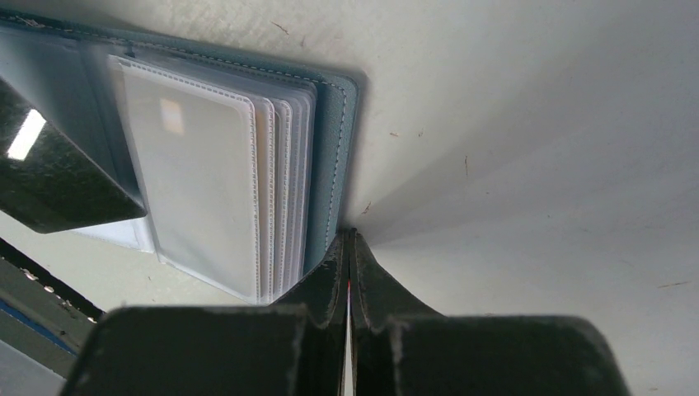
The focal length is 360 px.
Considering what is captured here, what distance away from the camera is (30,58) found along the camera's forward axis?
0.401 feet

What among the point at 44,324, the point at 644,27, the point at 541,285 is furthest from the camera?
the point at 44,324

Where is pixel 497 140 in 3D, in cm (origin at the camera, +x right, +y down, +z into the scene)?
(4.6, -1.8, 11.3)

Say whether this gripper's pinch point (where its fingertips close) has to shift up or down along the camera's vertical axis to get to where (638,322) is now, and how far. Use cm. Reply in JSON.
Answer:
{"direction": "down", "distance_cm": 3.3}

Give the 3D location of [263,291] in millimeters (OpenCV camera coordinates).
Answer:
(-37, 39, 148)

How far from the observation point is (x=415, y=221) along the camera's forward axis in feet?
0.45

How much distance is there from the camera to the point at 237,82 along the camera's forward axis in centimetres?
10.7

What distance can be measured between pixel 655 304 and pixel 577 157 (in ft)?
0.24

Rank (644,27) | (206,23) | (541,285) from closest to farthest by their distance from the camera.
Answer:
(644,27)
(206,23)
(541,285)

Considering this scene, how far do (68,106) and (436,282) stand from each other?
159mm

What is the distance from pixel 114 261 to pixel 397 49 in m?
0.19

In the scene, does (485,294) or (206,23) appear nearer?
(206,23)

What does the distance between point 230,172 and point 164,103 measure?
1.14 inches

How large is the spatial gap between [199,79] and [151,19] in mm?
33

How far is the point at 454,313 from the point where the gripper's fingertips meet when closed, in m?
0.06

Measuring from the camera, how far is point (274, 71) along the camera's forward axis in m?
0.12

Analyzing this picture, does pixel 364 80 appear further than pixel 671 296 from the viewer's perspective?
No

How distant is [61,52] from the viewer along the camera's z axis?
0.12 metres

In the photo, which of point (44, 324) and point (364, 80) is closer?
point (364, 80)

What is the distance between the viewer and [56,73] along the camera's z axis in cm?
12.3

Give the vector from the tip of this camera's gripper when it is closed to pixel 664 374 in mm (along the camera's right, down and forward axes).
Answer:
(139, 60, 5)

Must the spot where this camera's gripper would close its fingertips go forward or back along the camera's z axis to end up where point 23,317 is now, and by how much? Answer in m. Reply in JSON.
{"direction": "forward", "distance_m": 0.111}

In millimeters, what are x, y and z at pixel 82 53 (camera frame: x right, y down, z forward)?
(-89, -48, 116)

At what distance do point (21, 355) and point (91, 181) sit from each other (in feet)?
0.94

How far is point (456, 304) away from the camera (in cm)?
15.9

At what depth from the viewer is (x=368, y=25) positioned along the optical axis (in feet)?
0.34

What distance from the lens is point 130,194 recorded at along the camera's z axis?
0.14 metres
